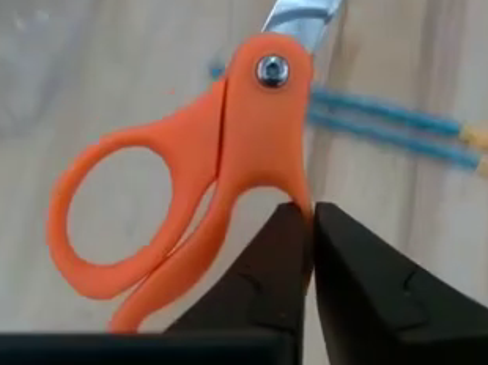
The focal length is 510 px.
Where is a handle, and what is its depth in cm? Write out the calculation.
Position in the image: (181, 136)
Edges: (58, 270), (223, 105)
Apparent span = √((223 - 58)² + (270 - 105)²) = 233 px
Real span ≈ 5.1 cm
Distance from the camera = focal length × real span / apparent span = 510 × 5.1 / 233 = 11.2 cm
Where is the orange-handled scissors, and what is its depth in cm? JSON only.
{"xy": [227, 143], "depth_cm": 10.5}
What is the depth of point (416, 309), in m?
0.063
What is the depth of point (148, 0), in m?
0.264
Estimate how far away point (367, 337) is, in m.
0.067
